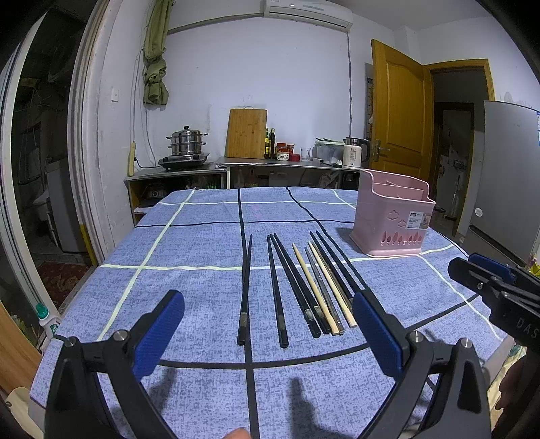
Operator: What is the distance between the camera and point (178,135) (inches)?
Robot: The depth is 49.3 inches.
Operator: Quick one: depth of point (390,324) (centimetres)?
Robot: Estimated at 7.0 centimetres.
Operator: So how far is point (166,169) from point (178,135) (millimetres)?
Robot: They're about 256 millimetres apart.
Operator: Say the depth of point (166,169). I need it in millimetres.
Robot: Maybe 1265 millimetres.
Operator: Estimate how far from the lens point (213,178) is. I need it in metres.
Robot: The camera is 1.337 metres from point (213,178).
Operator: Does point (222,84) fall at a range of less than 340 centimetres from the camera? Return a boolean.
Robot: true
